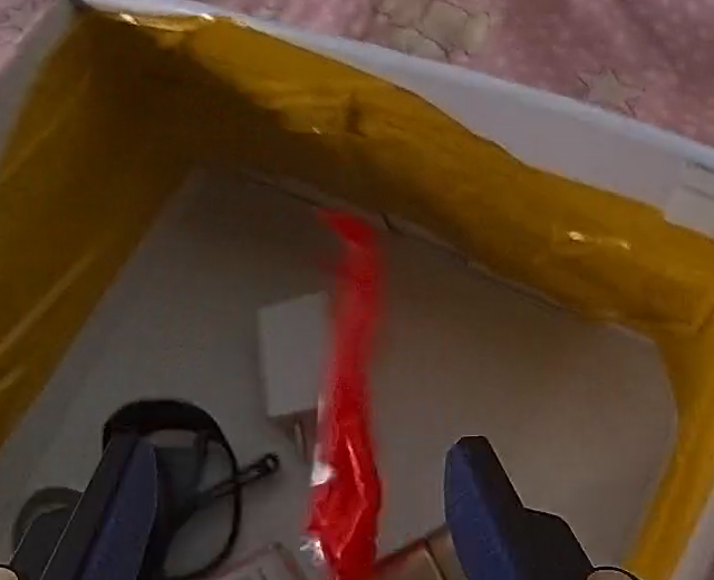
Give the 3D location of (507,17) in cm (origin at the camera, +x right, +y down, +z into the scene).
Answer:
(6.4, -11.2, 26.5)

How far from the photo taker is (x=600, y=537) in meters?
0.206

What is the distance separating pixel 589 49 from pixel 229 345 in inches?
7.37

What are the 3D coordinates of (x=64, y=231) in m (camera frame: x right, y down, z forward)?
(-0.106, -0.021, 0.234)

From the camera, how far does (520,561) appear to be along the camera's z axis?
0.281ft

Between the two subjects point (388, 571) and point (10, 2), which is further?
point (10, 2)

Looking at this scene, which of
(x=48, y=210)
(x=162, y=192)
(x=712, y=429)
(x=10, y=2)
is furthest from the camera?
(x=10, y=2)

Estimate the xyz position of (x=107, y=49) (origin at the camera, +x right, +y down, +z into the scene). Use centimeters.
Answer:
(-8.1, -7.9, 20.6)

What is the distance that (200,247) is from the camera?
0.894 ft

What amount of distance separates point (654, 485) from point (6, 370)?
0.766 ft

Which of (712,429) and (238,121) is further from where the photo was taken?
(238,121)

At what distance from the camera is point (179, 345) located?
26.1cm

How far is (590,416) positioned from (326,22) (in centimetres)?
19.7

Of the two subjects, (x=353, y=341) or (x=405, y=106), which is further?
(x=353, y=341)

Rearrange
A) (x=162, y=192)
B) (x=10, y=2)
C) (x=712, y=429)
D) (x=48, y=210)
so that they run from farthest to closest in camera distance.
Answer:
(x=10, y=2) > (x=162, y=192) > (x=48, y=210) > (x=712, y=429)

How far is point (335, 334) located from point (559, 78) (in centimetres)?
13.2

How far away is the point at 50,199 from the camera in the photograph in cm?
22.1

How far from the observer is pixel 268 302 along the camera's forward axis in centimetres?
26.0

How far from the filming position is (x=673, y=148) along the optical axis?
0.414 feet

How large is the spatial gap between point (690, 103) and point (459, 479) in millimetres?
202

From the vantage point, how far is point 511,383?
232 millimetres

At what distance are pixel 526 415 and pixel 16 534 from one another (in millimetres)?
206

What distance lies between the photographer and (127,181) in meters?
0.254
